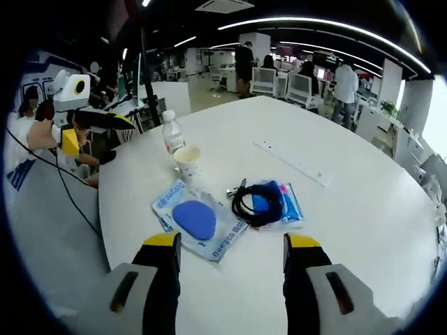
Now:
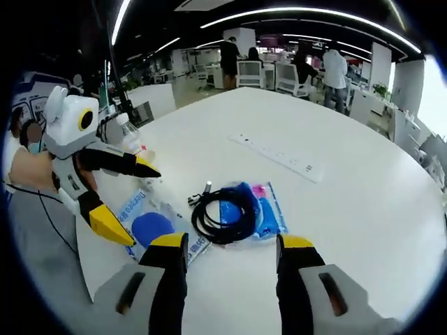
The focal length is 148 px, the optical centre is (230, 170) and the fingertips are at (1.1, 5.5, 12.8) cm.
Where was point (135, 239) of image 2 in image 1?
[175, 223]
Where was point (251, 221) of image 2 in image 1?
[278, 210]
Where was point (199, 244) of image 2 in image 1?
[240, 226]
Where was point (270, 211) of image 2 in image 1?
[291, 204]
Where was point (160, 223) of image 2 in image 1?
[202, 210]
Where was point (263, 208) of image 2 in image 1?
[286, 201]
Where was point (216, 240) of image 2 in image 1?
[252, 224]
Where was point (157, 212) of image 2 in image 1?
[198, 200]
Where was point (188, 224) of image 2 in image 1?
[228, 211]
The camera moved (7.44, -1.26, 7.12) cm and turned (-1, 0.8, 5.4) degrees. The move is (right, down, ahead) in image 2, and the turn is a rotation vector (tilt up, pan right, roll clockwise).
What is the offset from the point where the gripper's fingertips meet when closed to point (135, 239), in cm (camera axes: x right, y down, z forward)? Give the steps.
Match in image 1: (175, 223)
Lens distortion: too large to triangulate
Depth: about 22.1 cm
Right of the camera: about -18.4 cm
Down from the camera: about 13.4 cm
From the fingertips = (right, down, depth) - fingertips = (-18.4, 13.4, 22.1) - (1.1, 5.5, 12.8) = (-19.5, 7.9, 9.3) cm
If I closed now, would that point be between the fingertips? no
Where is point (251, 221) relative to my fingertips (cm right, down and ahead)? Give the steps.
Match in image 1: (278, 210)
Lens distortion: too large to triangulate
Depth: about 23.3 cm
Right of the camera: about 3.6 cm
Down from the camera: about 8.5 cm
From the fingertips = (right, down, depth) - fingertips = (3.6, 8.5, 23.3) - (1.1, 5.5, 12.8) = (2.5, 3.0, 10.5) cm
If I closed now, would that point be between the fingertips? no
